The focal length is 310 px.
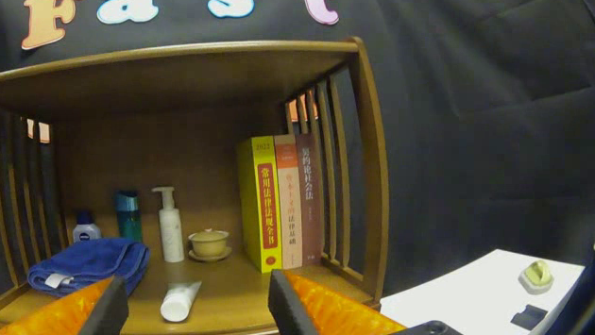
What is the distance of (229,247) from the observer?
0.737m

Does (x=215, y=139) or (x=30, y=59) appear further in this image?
(x=30, y=59)

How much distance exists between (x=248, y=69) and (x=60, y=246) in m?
0.648

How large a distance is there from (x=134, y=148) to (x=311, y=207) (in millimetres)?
459

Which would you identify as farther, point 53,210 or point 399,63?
point 399,63

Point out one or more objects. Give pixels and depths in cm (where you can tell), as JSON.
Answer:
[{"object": "white pump bottle", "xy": [170, 224], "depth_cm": 66.0}, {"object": "folded blue towel", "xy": [90, 263], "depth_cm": 41.9}, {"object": "teal bottle", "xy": [127, 214], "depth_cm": 62.0}, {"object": "small cup", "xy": [209, 243], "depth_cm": 64.2}, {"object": "white tube", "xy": [179, 300], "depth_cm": 38.2}, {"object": "white table", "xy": [461, 307]}]

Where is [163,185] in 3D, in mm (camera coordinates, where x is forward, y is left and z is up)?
(709, 325, -53)

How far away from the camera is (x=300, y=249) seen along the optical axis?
1.974ft

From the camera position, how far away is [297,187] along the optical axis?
60.8cm

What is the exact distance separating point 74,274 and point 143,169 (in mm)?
370

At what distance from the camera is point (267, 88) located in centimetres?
62.9

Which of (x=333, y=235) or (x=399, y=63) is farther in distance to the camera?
(x=399, y=63)

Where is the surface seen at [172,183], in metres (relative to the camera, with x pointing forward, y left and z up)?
(0.716, 0.305, -0.047)

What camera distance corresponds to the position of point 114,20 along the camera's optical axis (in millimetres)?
1125

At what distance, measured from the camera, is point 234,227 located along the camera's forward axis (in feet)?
2.494

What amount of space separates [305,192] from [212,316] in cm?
31.8

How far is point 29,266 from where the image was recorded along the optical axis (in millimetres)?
404

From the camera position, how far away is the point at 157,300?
0.437 metres
